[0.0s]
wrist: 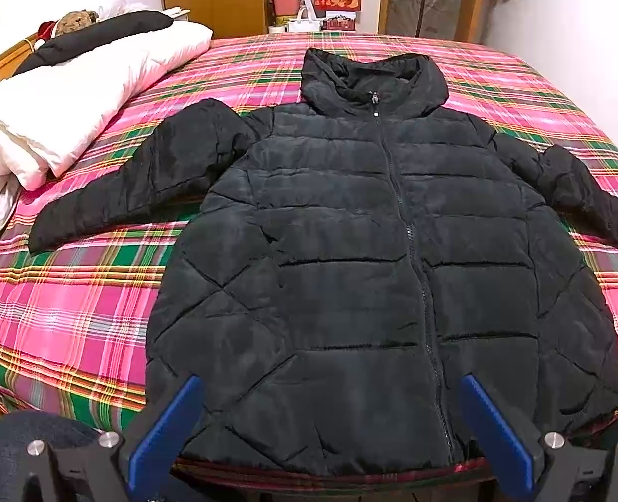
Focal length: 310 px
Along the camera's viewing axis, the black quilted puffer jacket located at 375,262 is 28.2 cm out.
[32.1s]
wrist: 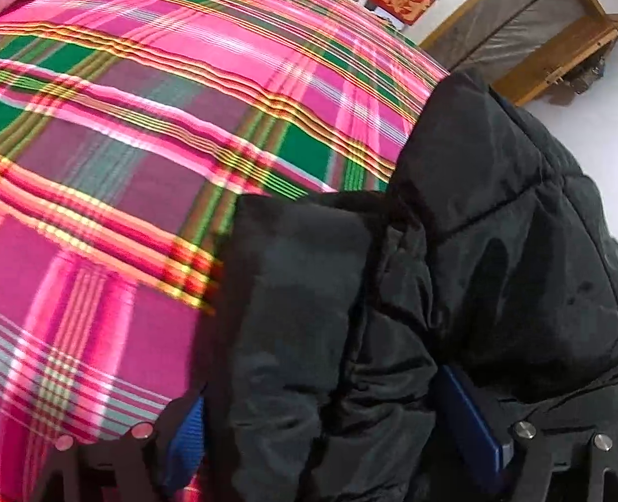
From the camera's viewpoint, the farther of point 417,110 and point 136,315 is point 417,110.
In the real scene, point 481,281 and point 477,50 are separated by 307.8 cm, point to point.
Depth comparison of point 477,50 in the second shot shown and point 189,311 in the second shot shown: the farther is point 477,50 in the second shot shown.
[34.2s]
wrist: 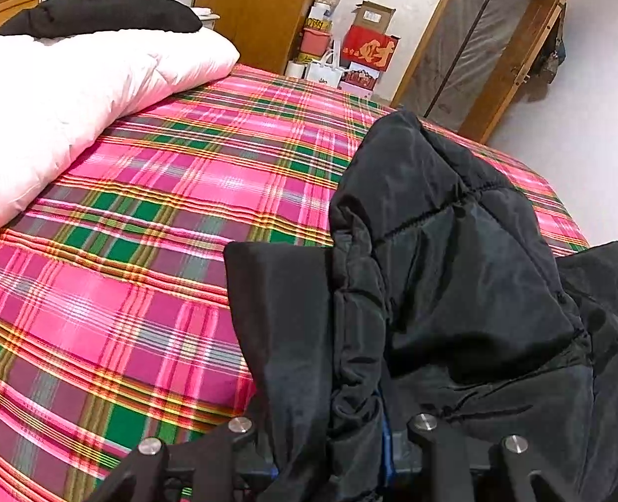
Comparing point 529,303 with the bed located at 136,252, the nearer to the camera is point 529,303.
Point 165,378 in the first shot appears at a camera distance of 20.9 cm.
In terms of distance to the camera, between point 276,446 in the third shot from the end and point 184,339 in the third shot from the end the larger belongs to point 184,339 in the third shot from the end.
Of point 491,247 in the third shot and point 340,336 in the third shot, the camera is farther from point 491,247 in the third shot.
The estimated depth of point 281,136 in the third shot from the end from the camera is 42.6 cm.
